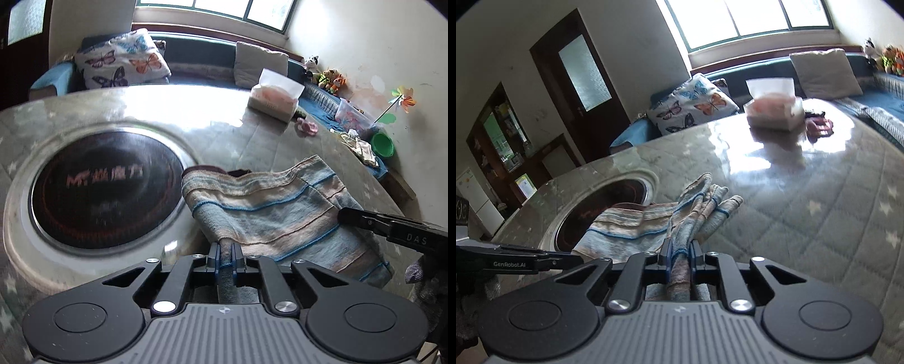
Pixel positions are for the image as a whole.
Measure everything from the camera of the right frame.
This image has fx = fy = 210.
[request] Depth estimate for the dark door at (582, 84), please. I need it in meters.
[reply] 2.244 meters
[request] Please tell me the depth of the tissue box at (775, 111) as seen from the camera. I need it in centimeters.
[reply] 38.5 centimeters
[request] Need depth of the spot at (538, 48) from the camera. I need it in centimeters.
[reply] 167.8 centimeters
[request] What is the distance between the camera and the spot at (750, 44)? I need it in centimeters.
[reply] 187.7 centimeters
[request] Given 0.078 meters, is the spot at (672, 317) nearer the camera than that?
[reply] yep
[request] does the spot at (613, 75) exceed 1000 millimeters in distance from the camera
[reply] yep
